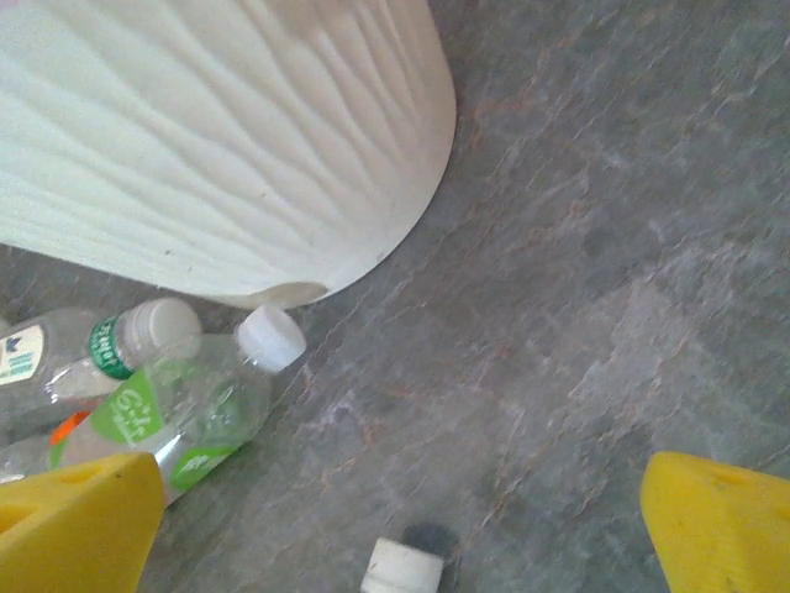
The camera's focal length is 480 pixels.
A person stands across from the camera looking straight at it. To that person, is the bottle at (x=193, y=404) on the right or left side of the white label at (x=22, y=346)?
left
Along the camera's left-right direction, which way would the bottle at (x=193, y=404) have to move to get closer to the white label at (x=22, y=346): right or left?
left
